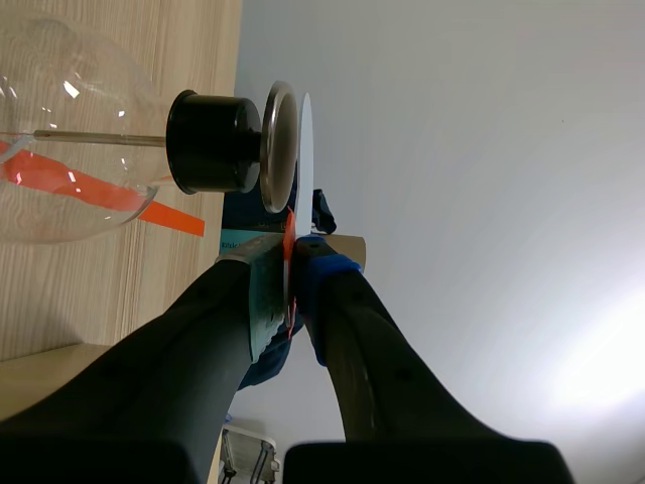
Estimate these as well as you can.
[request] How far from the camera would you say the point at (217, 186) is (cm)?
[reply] Roughly 14.8 centimeters.
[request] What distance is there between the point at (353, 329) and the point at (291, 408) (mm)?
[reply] Best guess: 1872 millimeters.
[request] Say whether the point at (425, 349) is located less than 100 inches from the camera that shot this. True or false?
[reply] True
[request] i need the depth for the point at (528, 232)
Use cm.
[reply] Its depth is about 111.8 centimeters.
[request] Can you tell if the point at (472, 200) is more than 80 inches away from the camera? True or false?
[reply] False
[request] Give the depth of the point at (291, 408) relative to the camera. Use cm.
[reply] I'd estimate 178.3 centimeters.
